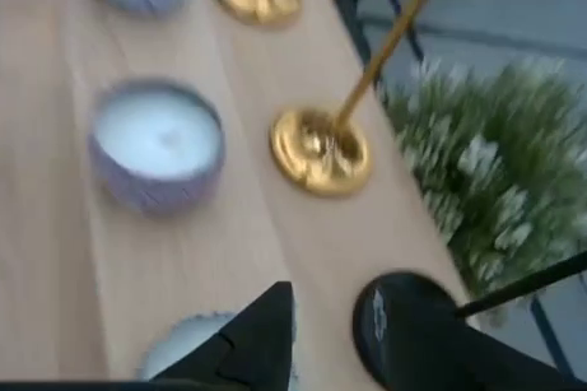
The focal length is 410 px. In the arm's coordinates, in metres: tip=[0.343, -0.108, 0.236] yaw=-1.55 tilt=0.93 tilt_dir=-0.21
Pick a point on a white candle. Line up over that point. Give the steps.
White candle: at (157, 133)
Where the gripper would land: (255, 366)
Offset right in the picture ~ -0.059 m
Offset up in the picture ~ 0.090 m
Picture right, in the arm's axes = (cos(yaw), sin(yaw)) = (cos(-1.55), sin(-1.55)) = (0.021, -1.000)
Picture up, in the arm's axes = (-sin(yaw), cos(yaw)) = (1.000, 0.021)
Move = offset right * picture right + offset up * picture up = -0.059 * (0.021, -1.000) + 0.090 * (1.000, 0.021) = (0.089, 0.061) m
New position = tip + move = (0.343, -0.108) + (0.089, 0.061) = (0.432, -0.047) m
Length of the move = sqrt(0.089**2 + 0.061**2) = 0.108 m
Lined up to begin with (within 0.02 m)? 0.108 >= 0.02, so no
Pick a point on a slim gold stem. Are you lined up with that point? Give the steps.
Slim gold stem: at (366, 77)
Where the gripper would land: (255, 366)
Offset right in the picture ~ 0.039 m
Offset up in the picture ~ 0.140 m
Picture right, in the arm's axes = (cos(yaw), sin(yaw)) = (cos(-1.55), sin(-1.55)) = (0.021, -1.000)
Picture up, in the arm's axes = (-sin(yaw), cos(yaw)) = (1.000, 0.021)
Move = offset right * picture right + offset up * picture up = 0.039 * (0.021, -1.000) + 0.140 * (1.000, 0.021) = (0.141, -0.036) m
New position = tip + move = (0.343, -0.108) + (0.141, -0.036) = (0.484, -0.144) m
Length of the move = sqrt(0.141**2 + (-0.036)**2) = 0.146 m
Lined up (within 0.02 m)? 0.146 >= 0.02, so no
